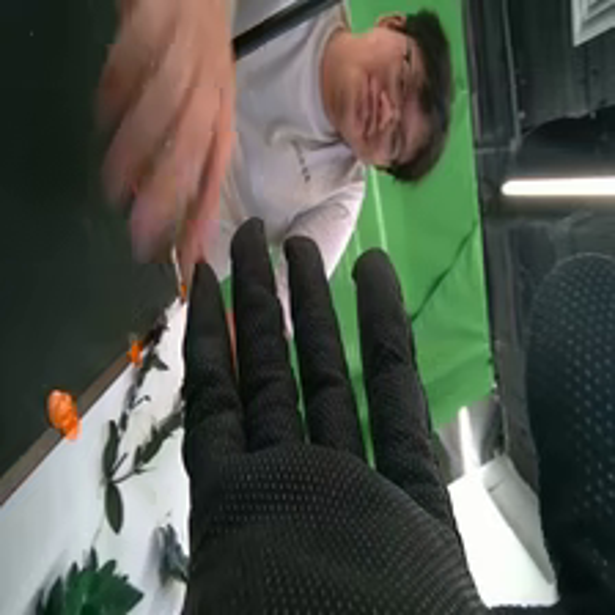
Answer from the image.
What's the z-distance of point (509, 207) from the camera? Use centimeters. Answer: 196.7 centimeters
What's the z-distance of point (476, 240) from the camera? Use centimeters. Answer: 129.5 centimeters
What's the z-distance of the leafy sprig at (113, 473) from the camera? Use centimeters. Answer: 20.5 centimeters
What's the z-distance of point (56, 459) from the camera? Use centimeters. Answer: 16.9 centimeters
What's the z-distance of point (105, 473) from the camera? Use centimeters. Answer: 20.3 centimeters
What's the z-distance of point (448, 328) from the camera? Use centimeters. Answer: 131.8 centimeters
